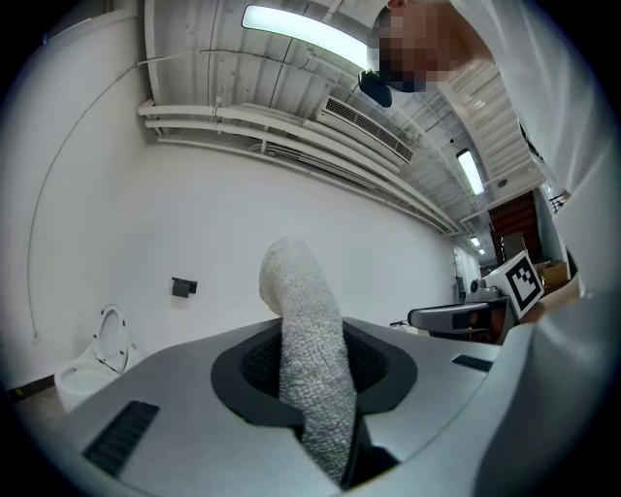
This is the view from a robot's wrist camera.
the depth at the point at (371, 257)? 6.2 feet
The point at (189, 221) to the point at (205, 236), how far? 0.7 feet
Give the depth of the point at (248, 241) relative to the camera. 4.4 feet
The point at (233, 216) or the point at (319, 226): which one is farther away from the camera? the point at (319, 226)
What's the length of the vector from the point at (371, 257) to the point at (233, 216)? 5.7 feet
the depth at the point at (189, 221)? 3.8 feet
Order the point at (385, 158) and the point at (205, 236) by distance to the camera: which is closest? the point at (205, 236)
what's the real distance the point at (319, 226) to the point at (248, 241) 2.6 feet
